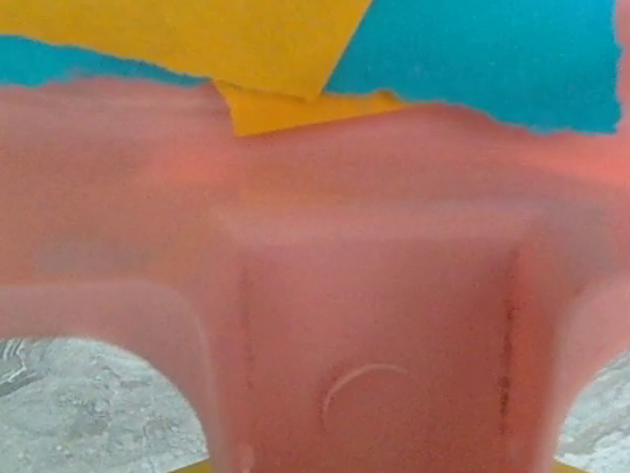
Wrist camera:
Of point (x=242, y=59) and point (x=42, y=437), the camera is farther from point (x=42, y=437).
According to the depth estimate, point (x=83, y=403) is 19 cm from the camera.
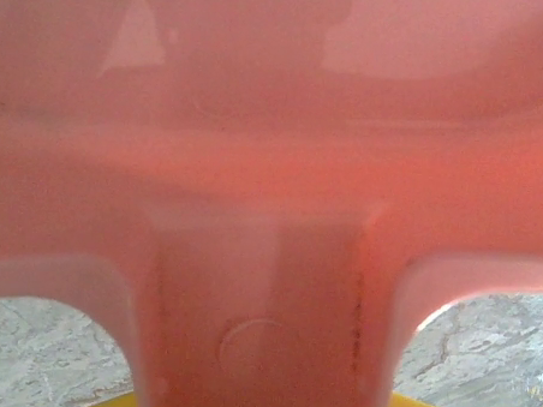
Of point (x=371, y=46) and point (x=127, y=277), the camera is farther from point (x=371, y=46).
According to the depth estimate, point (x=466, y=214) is 5 cm from the camera.
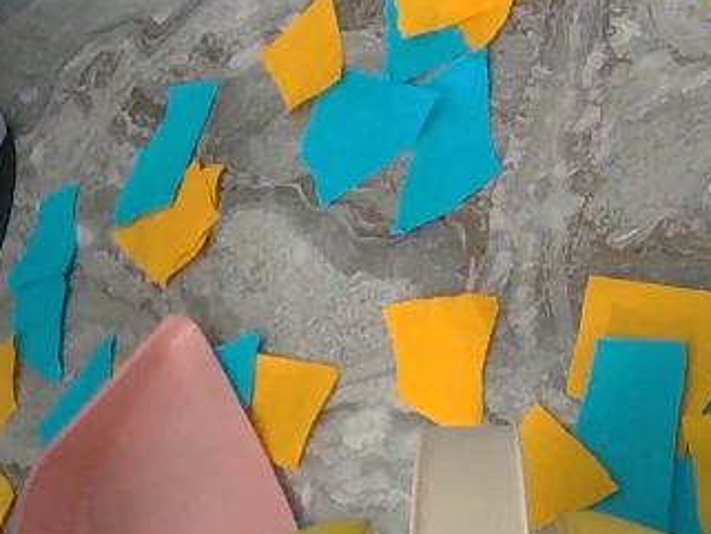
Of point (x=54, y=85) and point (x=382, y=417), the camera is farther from point (x=54, y=85).
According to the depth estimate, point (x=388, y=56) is 39 cm from the camera.
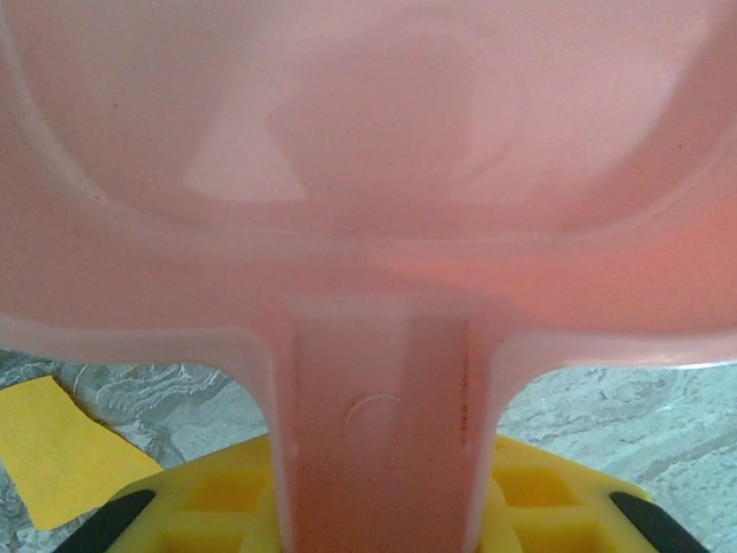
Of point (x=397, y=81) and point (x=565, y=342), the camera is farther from point (x=397, y=81).
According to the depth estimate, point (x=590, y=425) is 13 cm from the camera.
